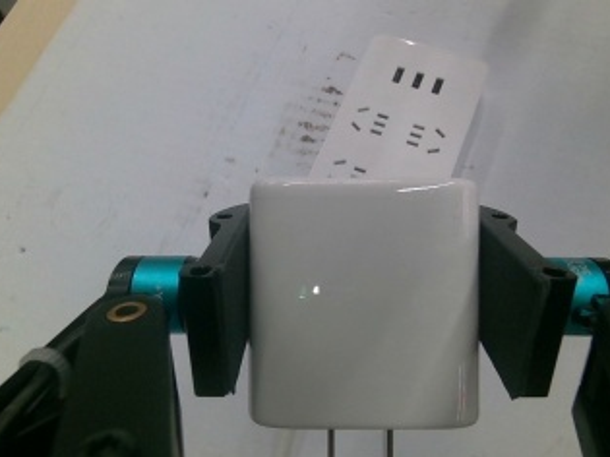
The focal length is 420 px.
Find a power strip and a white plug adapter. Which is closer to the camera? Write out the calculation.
Power strip: pixel (403, 117), depth ≈ 28.2 cm
White plug adapter: pixel (361, 299), depth ≈ 9.2 cm
Depths: 9.2 < 28.2
Closer to the camera: white plug adapter
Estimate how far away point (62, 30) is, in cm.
38.8
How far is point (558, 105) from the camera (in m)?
0.304
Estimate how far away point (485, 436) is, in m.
0.241
